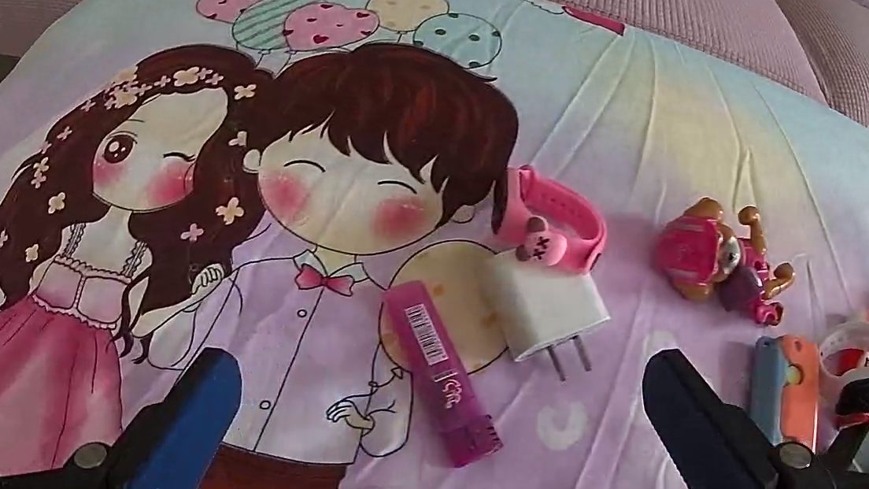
Input: Is a finger opening of 4 centimeters too small for the purple tube? Return a boolean.
Output: False
Input: To move the purple tube at x=441, y=375 onto the spot where the white charger at x=548, y=303 is, which way and how far in camera left/right, up/down and forward/back?
Output: 4.2 centimeters to the right, 2.7 centimeters up, 0.6 centimeters forward.
